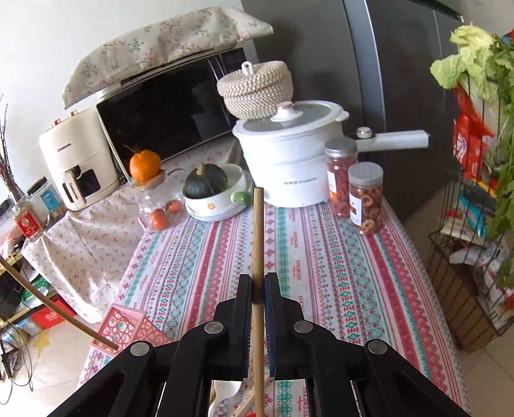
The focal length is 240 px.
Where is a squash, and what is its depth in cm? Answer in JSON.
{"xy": [206, 181], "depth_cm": 51.3}
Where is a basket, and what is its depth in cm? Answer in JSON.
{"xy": [252, 91], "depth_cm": 43.8}
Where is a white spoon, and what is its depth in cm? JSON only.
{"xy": [225, 390], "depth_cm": 24.5}
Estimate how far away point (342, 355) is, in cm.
6.1
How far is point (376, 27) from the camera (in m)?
0.37
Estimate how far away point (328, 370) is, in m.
0.06
